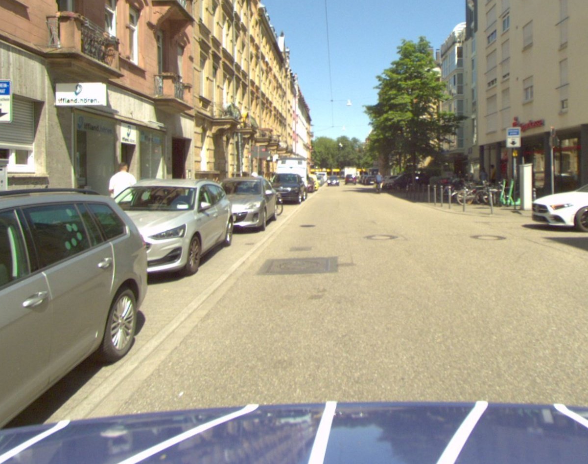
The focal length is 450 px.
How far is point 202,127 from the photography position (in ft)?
72.2

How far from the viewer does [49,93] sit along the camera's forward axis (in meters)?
9.99

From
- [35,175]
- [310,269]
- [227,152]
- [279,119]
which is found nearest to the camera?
[310,269]

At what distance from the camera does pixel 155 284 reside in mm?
6136

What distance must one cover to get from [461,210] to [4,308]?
17.5 metres

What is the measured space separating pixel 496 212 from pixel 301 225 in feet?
26.1

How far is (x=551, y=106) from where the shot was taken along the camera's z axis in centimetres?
1869

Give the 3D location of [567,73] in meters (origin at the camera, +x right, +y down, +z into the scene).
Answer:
(11.53, -6.63, 17.19)

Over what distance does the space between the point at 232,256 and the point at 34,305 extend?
20.5 feet

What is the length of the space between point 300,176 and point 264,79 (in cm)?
1991

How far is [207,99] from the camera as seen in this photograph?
74.4ft

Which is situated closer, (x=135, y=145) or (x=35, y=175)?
(x=35, y=175)

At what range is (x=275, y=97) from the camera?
4844 centimetres

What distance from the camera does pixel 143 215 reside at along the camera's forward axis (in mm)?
7530

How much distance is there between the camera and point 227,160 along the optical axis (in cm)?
2762

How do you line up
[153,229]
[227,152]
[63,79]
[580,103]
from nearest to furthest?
[153,229], [63,79], [580,103], [227,152]

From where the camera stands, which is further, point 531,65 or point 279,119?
point 279,119

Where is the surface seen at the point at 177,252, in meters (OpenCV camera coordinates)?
(-1.59, 0.26, 6.46)

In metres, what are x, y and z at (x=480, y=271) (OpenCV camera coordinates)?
(3.03, 0.62, 7.06)

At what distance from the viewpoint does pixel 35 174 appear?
33.3 feet

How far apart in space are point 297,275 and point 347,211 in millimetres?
11401

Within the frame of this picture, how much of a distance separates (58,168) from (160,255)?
249 inches

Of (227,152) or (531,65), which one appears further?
(227,152)
